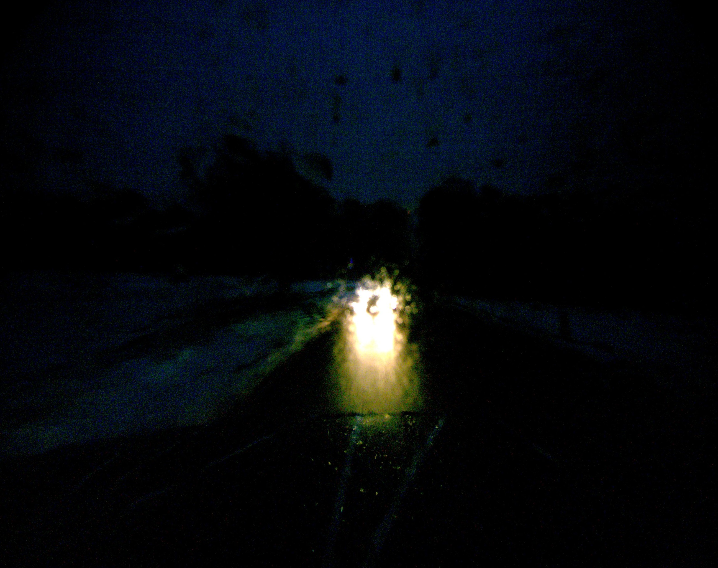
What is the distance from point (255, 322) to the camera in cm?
862

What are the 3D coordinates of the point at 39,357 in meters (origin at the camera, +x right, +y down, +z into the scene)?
(-5.86, 1.29, 4.60)

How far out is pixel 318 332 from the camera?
8.83 meters

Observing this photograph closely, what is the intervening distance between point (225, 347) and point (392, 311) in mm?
10247

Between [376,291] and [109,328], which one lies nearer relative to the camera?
[109,328]

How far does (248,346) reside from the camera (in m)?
6.46

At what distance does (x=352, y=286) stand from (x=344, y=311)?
664 inches

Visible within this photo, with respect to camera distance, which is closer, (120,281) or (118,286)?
(118,286)

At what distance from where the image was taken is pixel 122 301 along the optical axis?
1022 cm

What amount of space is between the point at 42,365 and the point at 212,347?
255 cm

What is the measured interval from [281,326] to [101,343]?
441cm

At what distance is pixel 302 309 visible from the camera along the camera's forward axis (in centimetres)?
1278

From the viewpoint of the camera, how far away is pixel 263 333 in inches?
297

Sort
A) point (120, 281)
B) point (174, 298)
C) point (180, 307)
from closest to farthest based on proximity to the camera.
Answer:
point (180, 307)
point (174, 298)
point (120, 281)

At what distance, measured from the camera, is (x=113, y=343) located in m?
5.63

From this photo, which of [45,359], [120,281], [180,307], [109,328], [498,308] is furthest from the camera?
[498,308]

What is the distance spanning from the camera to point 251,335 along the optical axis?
23.7 feet

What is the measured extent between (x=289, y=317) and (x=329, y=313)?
301 cm

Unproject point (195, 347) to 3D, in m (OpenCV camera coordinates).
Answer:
(-3.73, 1.36, 5.72)

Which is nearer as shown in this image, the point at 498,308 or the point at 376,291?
the point at 376,291

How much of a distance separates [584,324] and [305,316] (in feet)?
64.6

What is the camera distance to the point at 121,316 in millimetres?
8092

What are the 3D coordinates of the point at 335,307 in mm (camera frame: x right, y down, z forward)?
(-1527, 1298, 15635)
